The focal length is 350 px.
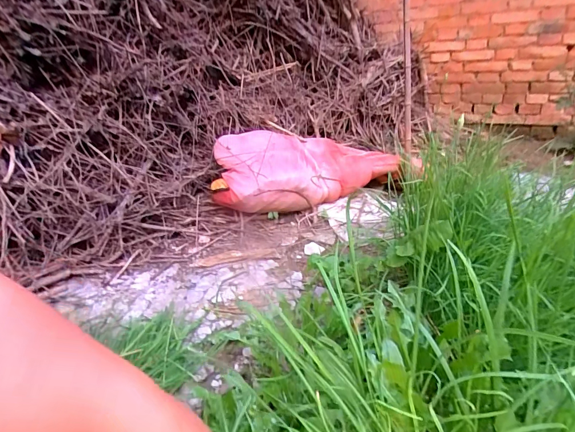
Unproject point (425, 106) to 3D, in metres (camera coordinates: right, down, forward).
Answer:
(0.753, -0.596, 1.885)

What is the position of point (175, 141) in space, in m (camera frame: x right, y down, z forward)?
(-0.407, -0.271, 1.259)

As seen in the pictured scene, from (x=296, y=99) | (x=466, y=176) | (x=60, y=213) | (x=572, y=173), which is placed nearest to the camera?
(x=466, y=176)

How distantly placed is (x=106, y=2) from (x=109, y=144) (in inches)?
23.71

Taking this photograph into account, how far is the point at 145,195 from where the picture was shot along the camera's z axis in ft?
3.539

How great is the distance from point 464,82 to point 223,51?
128.0 centimetres

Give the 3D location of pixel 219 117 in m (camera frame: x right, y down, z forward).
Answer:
(-0.256, -0.370, 1.302)

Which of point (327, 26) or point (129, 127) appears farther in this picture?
point (327, 26)

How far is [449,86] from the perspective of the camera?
6.175ft

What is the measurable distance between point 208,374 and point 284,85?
1123 millimetres

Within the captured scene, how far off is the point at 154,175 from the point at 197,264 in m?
0.385

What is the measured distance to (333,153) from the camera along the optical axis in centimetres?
135.5

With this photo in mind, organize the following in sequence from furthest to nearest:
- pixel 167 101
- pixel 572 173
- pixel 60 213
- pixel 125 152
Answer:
1. pixel 572 173
2. pixel 167 101
3. pixel 125 152
4. pixel 60 213

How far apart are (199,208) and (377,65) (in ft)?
3.394

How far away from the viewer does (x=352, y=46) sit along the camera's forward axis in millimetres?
1499

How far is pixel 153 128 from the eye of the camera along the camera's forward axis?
1193 mm

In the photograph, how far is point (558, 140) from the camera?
6.248ft

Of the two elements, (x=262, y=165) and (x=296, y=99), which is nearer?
(x=262, y=165)

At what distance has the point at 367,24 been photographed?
1.652 meters

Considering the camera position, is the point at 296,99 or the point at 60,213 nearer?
the point at 60,213

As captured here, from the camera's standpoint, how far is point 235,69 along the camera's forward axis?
145.1 centimetres

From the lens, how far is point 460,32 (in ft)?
5.649

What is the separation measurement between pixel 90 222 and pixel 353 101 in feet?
3.787
